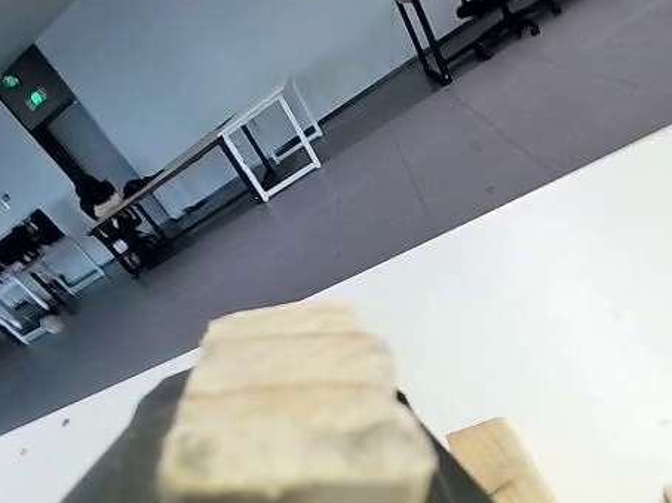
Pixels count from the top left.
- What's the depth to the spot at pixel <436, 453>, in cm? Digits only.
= 6.8
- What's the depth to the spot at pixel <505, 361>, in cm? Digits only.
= 31.1
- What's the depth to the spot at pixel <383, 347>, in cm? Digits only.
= 7.7
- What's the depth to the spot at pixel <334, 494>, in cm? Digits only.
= 5.1
